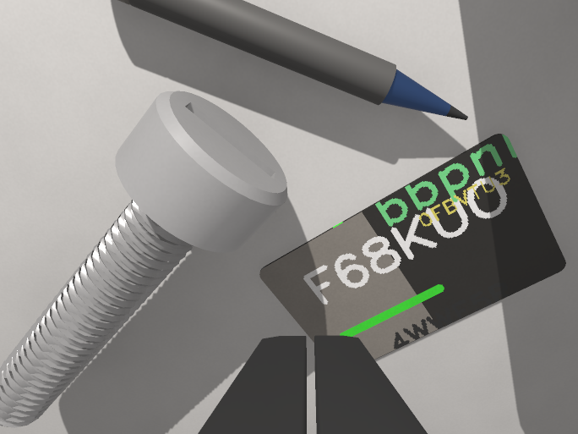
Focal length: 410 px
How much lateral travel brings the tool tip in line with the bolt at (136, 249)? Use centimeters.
From here, 4.2 cm left.
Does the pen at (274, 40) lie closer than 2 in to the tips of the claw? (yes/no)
No
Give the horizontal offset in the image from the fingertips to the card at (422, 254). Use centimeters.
3.6 cm right, more or less.
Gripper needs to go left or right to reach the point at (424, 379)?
Easy: right.
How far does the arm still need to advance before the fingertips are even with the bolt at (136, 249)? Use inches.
Something like 1.0 in.
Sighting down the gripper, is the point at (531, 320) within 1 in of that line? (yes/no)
No
